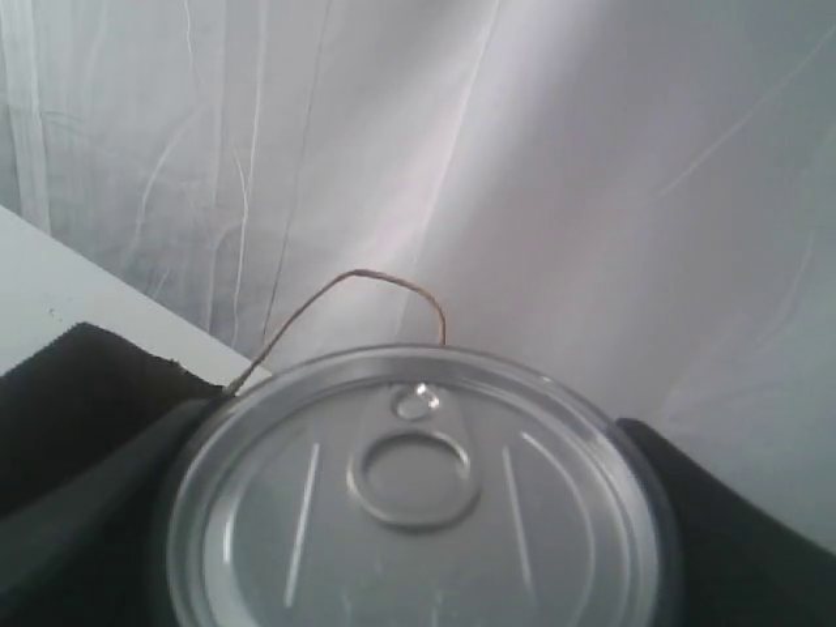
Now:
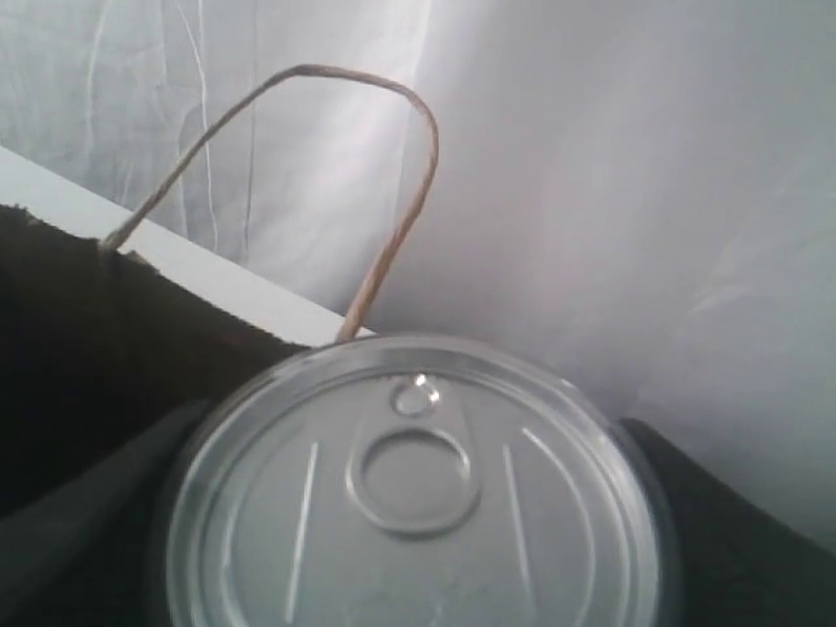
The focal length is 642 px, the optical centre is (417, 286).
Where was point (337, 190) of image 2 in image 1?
[350, 309]
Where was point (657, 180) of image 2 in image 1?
[613, 334]
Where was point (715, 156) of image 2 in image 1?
[658, 321]
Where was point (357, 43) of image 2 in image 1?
[379, 199]
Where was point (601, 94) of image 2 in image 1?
[571, 263]
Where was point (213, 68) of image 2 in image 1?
[256, 200]
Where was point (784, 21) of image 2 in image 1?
[709, 230]
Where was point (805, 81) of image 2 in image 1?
[726, 275]
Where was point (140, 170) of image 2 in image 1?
[177, 271]
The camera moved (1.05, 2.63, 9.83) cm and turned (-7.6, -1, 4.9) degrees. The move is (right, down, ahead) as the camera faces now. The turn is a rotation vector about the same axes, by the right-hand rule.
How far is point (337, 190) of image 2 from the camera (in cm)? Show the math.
Match in image 1: (350, 309)
Lens distortion: small
Corrected for the turn = (350, 309) rotated by (7.6, 1, -4.9) degrees = (360, 229)
Shift in y = 229 − 190 = 39 px
Pixels from centre = 229 − 286 = -57 px
Depth = (focal length × move down − pixels from centre × move ahead) / shift = (642 × 2.63 − (-57) × 9.83) / 39 = (1688.46 − (-560.31)) / 39 = 2248.77 / 39 = 57.7 cm
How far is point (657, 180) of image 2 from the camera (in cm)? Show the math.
Match in image 1: (613, 334)
Lens distortion: small
Corrected for the turn = (613, 334) rotated by (7.6, 1, -4.9) degrees = (625, 231)
Shift in y = 231 − 180 = 51 px
Pixels from centre = 231 − 286 = -55 px
Depth = (focal length × move down − pixels from centre × move ahead) / shift = (642 × 2.63 − (-55) × 9.83) / 51 = (1688.46 − (-540.65)) / 51 = 2229.11 / 51 = 43.7 cm
